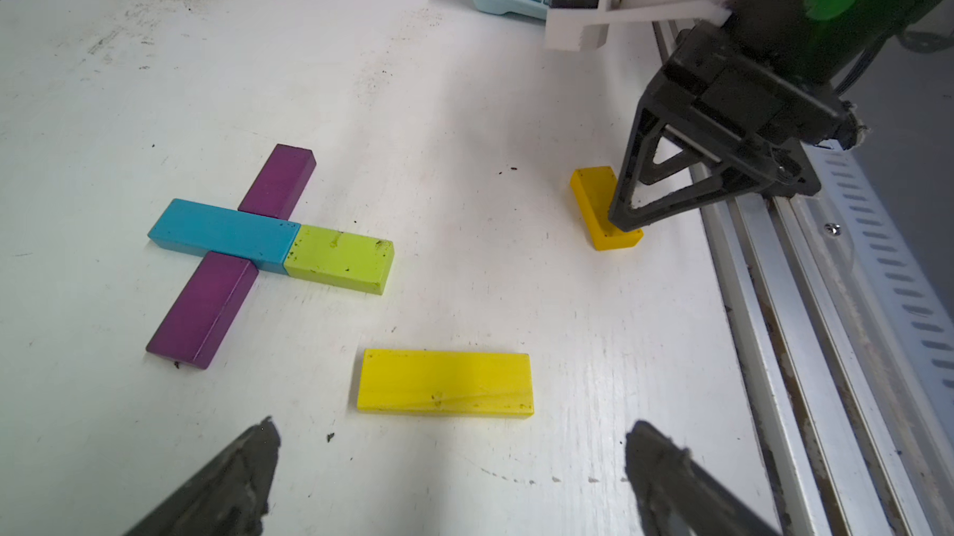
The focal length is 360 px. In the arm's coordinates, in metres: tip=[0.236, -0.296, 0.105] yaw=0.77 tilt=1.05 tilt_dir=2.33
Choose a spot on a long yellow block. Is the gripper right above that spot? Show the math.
Long yellow block: pixel (444, 382)
Spot straight below the gripper: (448, 463)
Gap right in the image ≈ -0.003 m
Gap up in the image ≈ 0.033 m
Image right, in the arm's axes = (cos(yaw), sin(yaw)) = (cos(0.77), sin(0.77)) = (0.718, 0.696)
Image up, in the arm's axes = (-sin(yaw), cos(yaw)) = (-0.696, 0.718)
Move = gap right · image right + gap up · image up = -0.003 · (0.718, 0.696) + 0.033 · (-0.696, 0.718) = (-0.025, 0.022) m
Target = tip + move = (0.236, -0.296) + (-0.025, 0.022) = (0.211, -0.274) m
Length of the move = √((-0.025)² + 0.022²) = 0.033 m
Lined up (within 0.02 m)? 0.033 ≥ 0.02, so no
